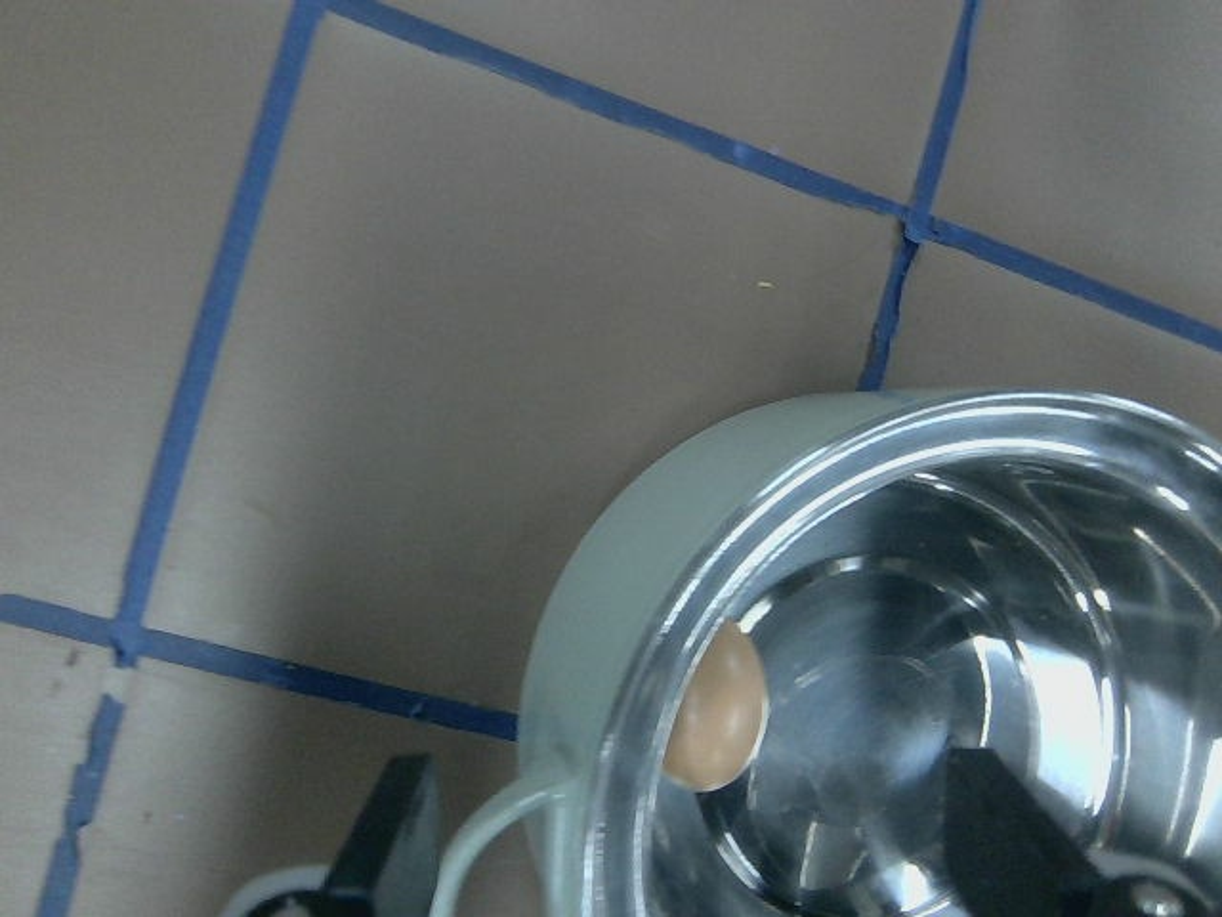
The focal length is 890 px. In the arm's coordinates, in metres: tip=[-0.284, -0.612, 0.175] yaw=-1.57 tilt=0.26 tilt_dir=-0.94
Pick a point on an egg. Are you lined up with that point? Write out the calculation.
Egg: pixel (722, 707)
Going straight down, the gripper lands at: (628, 714)
Error right in the picture ≈ 0.040 m
Error up in the picture ≈ -0.013 m
Picture right, in the arm's axes = (cos(yaw), sin(yaw)) = (cos(-1.57), sin(-1.57)) = (0.001, -1.000)
Picture up, in the arm's axes = (-sin(yaw), cos(yaw)) = (1.000, 0.001)
Move = error right × picture right + error up × picture up = 0.040 × (0.001, -1.000) + (-0.013) × (1.000, 0.001) = (-0.013, -0.040) m
Target = tip + move = (-0.284, -0.612) + (-0.013, -0.040) = (-0.297, -0.652) m
Length of the move = √((-0.013)² + (-0.040)²) = 0.042 m
Lined up (within 0.02 m)? 0.042 ≥ 0.02, so no
